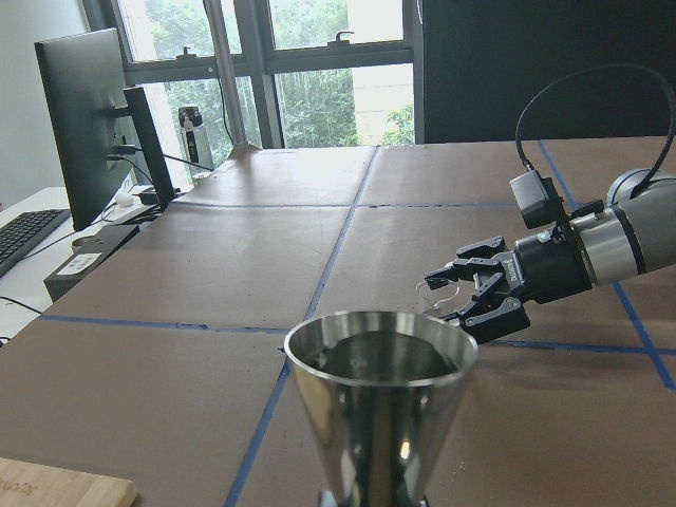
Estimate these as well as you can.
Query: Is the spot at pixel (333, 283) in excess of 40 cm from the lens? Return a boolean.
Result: True
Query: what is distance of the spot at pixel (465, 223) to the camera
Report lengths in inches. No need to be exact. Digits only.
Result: 34
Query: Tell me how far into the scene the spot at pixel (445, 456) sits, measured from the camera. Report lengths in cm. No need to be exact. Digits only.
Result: 44
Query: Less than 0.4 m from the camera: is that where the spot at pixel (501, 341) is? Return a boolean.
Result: False
